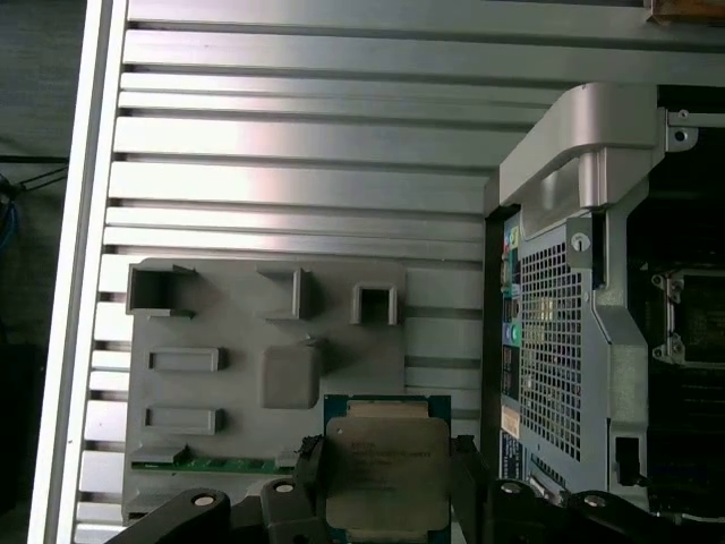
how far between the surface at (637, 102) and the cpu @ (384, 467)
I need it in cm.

Roughly 18.9 centimeters.

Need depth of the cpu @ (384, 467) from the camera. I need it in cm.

Looks like 15.1 centimeters.

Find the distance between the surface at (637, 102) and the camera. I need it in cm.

Estimated at 19.9 centimeters.

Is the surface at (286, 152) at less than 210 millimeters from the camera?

No.

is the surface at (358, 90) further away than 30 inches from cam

No.

